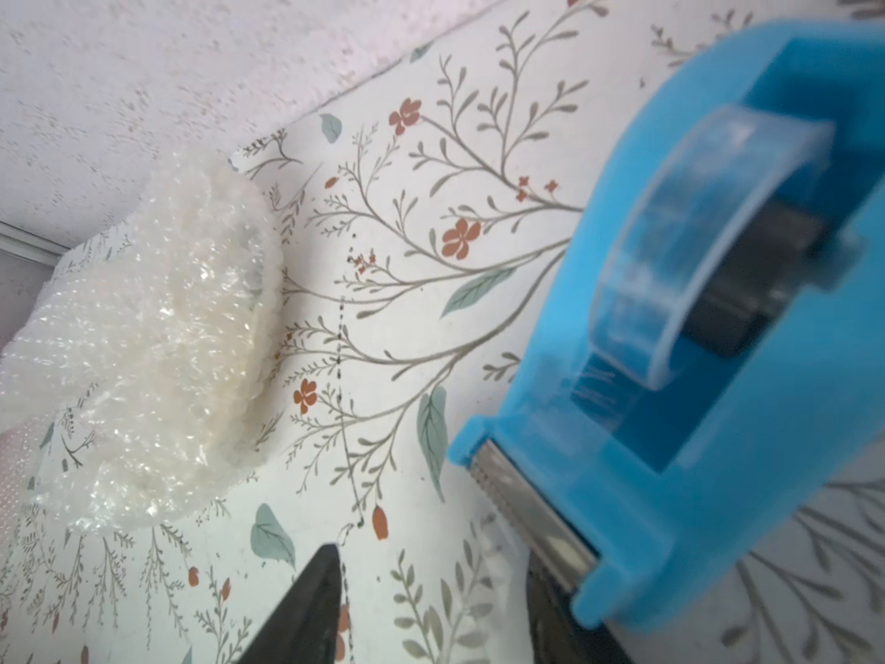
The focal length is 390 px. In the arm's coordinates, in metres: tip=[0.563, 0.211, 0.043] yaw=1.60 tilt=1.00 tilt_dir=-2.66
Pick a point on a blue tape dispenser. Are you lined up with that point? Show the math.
Blue tape dispenser: at (728, 305)
Going straight down, the gripper lands at: (476, 564)
Offset right in the picture ≈ 0.067 m
Offset up in the picture ≈ 0.038 m
Picture right, in the arm's axes = (cos(yaw), sin(yaw)) = (cos(1.60), sin(1.60)) = (-0.029, 1.000)
Picture up, in the arm's axes = (-sin(yaw), cos(yaw)) = (-1.000, -0.029)
Move = offset right * picture right + offset up * picture up = 0.067 * (-0.029, 1.000) + 0.038 * (-1.000, -0.029) = (-0.040, 0.066) m
Goal = tip + move = (0.563, 0.211) + (-0.040, 0.066) = (0.523, 0.277) m
Distance to move = sqrt((-0.040)^2 + 0.066^2) = 0.077 m
Lined up (within 0.02 m)? 0.077 >= 0.02, so no
